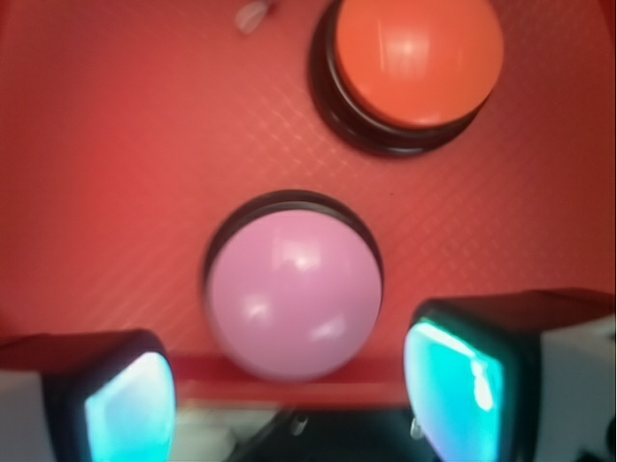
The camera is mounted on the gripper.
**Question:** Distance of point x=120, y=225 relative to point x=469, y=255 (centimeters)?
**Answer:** 17.9 centimeters

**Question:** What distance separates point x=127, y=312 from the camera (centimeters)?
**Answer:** 15.8 centimeters

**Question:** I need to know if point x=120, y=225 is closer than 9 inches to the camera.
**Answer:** yes

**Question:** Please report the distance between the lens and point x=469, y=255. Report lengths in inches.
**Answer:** 6.4 inches

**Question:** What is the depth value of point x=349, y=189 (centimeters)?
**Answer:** 15.8 centimeters

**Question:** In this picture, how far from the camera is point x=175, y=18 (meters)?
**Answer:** 0.149 meters

